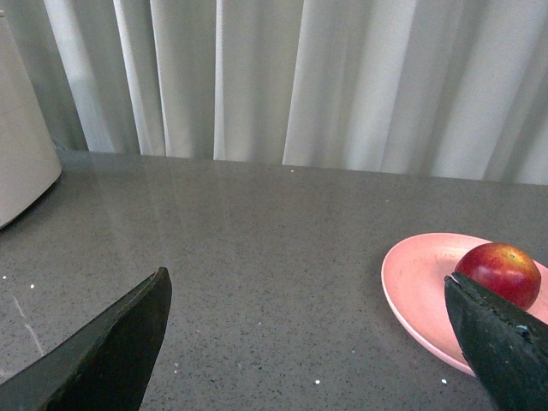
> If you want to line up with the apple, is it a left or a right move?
right
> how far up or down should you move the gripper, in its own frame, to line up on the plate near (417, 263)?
22.2 centimeters down
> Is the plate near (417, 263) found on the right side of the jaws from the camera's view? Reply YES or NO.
YES
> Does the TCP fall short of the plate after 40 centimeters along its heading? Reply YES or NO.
NO
